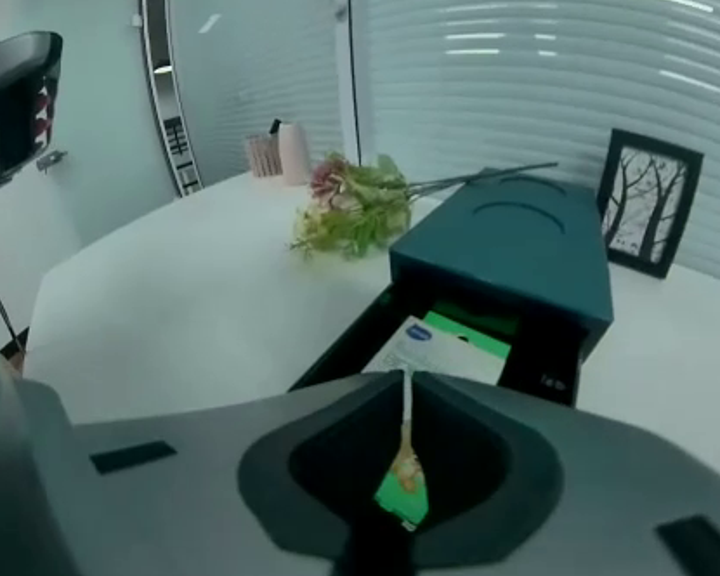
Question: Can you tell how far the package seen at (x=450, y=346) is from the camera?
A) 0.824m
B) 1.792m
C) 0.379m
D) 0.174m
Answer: D

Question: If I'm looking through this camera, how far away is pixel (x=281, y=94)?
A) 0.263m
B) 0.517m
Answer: B

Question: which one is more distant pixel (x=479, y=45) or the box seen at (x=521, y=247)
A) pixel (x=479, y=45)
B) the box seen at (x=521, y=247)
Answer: A

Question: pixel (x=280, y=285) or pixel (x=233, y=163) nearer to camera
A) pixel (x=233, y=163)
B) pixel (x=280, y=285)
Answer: B

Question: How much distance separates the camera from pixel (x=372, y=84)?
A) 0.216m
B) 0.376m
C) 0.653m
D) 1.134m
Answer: B

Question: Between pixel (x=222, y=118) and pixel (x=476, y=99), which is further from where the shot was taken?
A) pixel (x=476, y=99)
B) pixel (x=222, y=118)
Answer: B

